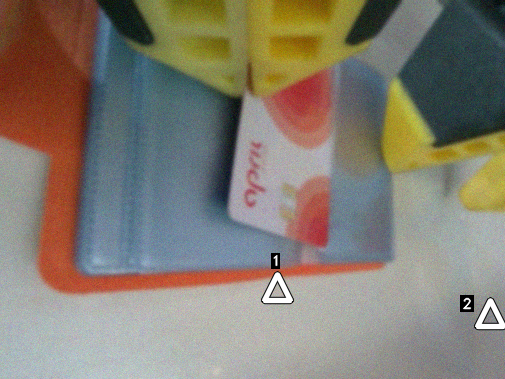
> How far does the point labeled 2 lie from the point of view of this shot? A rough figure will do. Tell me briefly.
The camera is 259 mm from the point labeled 2.
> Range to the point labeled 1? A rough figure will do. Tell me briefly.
Somewhere near 113 mm.
